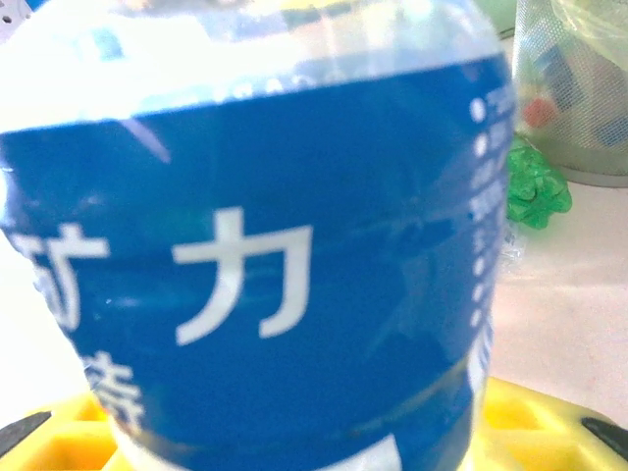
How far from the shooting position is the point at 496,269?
38.3cm

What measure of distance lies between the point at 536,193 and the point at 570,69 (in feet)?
0.389

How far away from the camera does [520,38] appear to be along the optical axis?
400 mm

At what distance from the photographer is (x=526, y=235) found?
40.3cm

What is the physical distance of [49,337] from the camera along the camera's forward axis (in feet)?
1.438

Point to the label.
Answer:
(255,254)

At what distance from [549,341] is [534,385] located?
4.3 centimetres

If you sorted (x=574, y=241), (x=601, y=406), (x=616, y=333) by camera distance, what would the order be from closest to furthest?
(x=601, y=406) → (x=616, y=333) → (x=574, y=241)

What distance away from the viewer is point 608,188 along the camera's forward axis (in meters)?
0.417

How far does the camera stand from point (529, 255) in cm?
38.8

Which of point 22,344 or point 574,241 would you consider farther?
point 22,344

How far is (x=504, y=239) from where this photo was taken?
0.374 meters

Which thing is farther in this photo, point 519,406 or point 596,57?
point 596,57

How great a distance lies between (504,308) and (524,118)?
0.235m

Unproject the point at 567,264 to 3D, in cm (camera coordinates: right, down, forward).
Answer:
(24.9, 2.8, 37.1)

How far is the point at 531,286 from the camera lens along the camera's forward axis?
1.201 feet

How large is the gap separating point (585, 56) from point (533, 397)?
14.93 inches

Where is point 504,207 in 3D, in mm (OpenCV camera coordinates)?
(190, -28, 378)
